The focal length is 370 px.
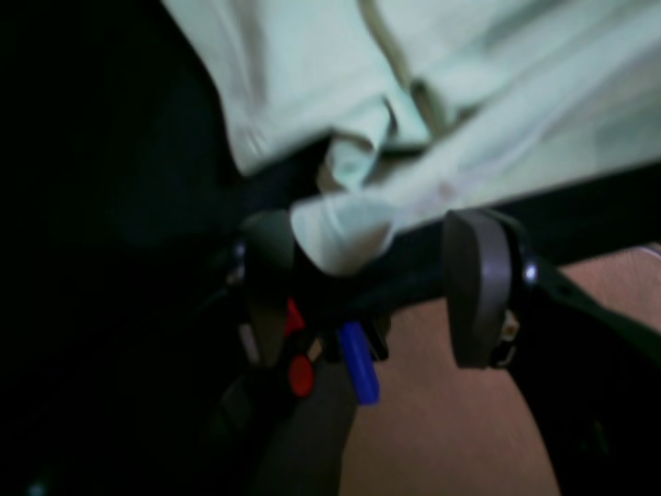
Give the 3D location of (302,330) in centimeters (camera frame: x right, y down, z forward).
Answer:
(-1.6, 4.9, 22.6)

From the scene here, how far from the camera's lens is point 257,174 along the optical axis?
0.20m

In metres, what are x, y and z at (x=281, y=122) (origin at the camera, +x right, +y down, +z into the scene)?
(-0.021, -0.056, 0.172)

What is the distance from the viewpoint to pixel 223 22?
16.9 cm

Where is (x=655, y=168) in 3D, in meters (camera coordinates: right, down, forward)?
(0.128, -0.032, 0.132)

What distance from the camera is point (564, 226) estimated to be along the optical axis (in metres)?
0.15

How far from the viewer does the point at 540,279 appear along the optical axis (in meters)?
0.07

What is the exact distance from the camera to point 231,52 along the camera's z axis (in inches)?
6.79

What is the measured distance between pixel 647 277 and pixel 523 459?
691mm

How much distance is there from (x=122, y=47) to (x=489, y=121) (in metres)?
0.17

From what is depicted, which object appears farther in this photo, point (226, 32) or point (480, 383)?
point (480, 383)

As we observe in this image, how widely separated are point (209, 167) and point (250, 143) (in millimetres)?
35

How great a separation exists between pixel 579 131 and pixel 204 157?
17.6 cm

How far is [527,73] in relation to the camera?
0.13 meters

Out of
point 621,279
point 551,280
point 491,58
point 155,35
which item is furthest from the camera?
point 621,279

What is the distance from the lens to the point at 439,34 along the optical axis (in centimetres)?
13.9

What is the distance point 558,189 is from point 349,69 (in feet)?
0.33

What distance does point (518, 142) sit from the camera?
0.14m

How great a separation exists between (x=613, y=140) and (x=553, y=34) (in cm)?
4.7

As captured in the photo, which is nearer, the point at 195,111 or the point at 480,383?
the point at 195,111

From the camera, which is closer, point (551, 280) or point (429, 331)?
point (551, 280)

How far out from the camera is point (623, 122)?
0.426ft

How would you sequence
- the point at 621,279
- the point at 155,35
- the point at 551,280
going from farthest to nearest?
the point at 621,279, the point at 155,35, the point at 551,280
